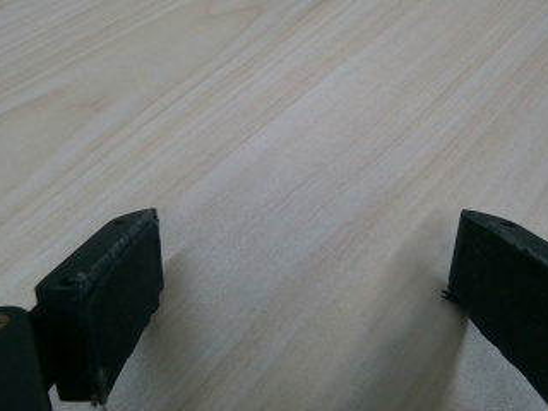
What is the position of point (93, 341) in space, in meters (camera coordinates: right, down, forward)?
(-0.031, 0.023, 0.063)

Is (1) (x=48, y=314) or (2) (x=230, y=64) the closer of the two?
(1) (x=48, y=314)

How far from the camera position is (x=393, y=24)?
6.43 inches

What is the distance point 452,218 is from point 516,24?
0.348ft

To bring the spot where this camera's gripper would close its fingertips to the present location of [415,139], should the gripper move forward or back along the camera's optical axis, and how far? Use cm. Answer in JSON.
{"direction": "forward", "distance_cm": 2.2}

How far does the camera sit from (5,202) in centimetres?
12.5

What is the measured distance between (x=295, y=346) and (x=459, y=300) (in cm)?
4.8

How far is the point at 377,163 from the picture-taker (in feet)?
0.429

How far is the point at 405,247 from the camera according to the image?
11.7 centimetres

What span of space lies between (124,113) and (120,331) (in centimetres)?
9.5

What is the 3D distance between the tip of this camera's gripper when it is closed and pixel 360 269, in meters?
0.021

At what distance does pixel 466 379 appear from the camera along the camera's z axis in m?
0.100

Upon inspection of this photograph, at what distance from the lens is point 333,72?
0.150 meters

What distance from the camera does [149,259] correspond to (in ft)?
0.279

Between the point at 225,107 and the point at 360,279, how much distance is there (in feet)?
0.265

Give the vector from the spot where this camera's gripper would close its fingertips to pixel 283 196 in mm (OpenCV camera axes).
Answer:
(-6, -11, 12)

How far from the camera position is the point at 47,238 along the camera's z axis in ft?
0.390

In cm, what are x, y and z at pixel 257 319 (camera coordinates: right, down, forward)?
(-0.5, 3.3, 10.7)

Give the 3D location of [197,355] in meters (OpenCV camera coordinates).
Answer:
(-0.021, 0.042, 0.103)

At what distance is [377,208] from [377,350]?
45 mm

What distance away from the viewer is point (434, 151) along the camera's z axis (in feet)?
0.436

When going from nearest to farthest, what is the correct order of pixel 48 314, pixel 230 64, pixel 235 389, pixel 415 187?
pixel 48 314 < pixel 235 389 < pixel 415 187 < pixel 230 64

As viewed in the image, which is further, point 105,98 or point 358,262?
point 105,98

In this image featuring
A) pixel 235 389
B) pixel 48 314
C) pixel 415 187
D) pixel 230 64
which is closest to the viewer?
pixel 48 314

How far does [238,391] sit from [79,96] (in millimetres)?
123

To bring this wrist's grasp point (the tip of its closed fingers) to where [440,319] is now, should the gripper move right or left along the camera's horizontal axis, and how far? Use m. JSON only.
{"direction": "right", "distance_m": 0.039}

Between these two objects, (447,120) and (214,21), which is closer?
(447,120)
